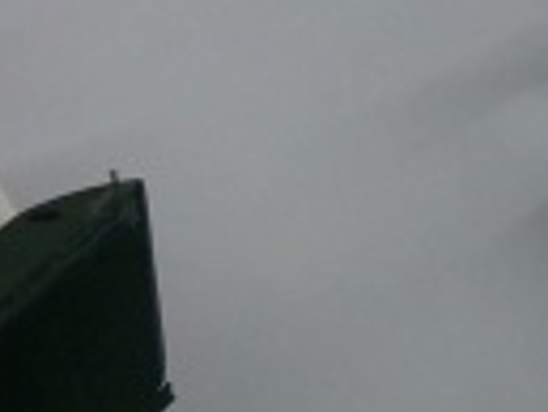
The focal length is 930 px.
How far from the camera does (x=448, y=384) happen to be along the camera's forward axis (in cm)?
24.2

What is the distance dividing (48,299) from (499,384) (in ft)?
0.595

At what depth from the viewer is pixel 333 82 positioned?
329 millimetres

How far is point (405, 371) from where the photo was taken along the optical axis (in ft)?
0.810

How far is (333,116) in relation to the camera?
0.318m

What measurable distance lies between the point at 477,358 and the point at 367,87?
118mm

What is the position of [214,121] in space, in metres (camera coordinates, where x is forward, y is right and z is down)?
(0.325, -0.018, -0.029)

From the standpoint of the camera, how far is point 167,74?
0.345m

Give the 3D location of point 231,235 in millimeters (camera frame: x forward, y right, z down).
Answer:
(289, -11, 9)

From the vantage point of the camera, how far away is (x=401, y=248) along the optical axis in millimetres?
275

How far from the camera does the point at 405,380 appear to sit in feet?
0.806

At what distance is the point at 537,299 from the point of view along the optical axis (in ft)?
0.837

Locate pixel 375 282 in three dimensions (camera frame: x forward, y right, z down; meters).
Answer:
(0.268, 0.030, 0.022)

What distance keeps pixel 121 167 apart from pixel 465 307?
0.123 m

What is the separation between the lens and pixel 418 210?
284 mm
